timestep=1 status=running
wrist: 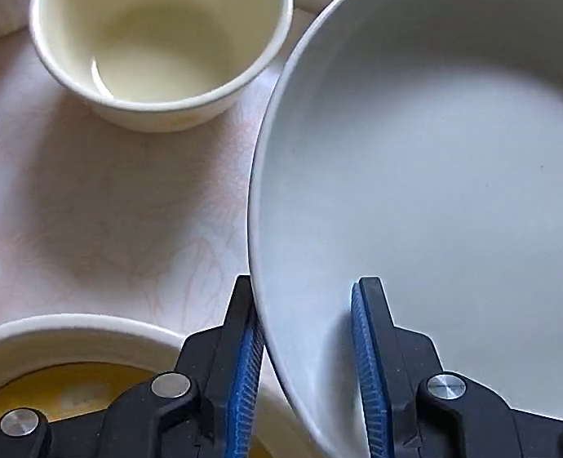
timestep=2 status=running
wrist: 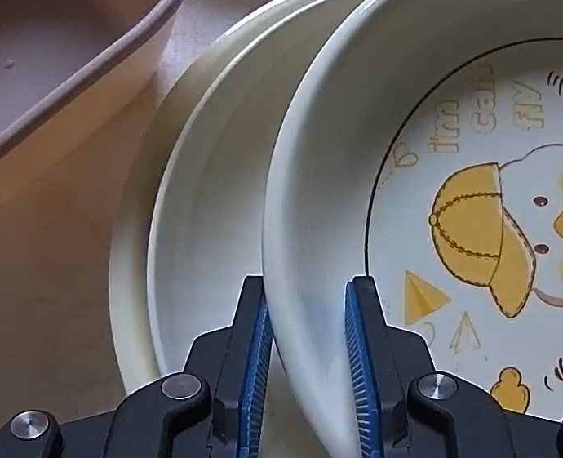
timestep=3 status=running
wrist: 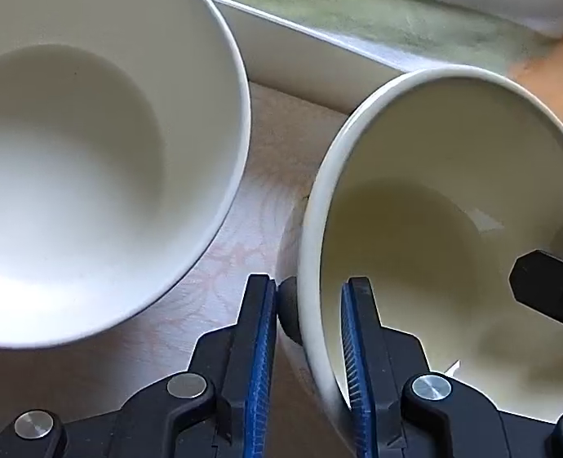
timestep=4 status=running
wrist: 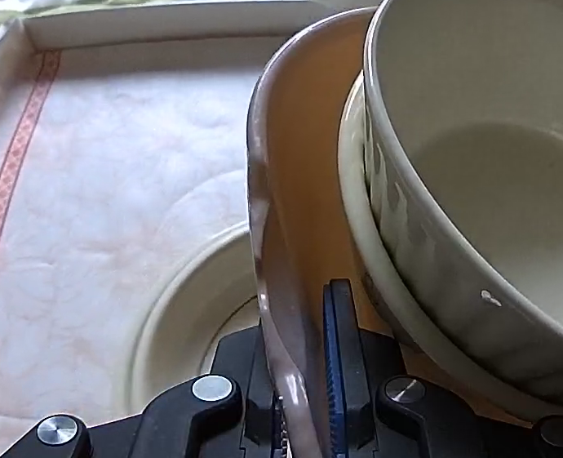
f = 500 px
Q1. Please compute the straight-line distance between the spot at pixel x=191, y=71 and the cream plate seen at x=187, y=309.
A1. 213 mm

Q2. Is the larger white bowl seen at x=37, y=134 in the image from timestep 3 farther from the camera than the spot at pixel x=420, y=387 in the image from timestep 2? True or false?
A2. true

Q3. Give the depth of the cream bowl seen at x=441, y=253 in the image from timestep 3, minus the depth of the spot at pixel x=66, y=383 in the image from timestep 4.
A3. -78 mm

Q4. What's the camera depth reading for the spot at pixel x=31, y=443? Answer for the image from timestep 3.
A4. 67 mm

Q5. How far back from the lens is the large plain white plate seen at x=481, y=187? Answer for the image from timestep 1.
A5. 145 mm

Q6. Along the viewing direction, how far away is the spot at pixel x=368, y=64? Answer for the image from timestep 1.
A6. 133 mm

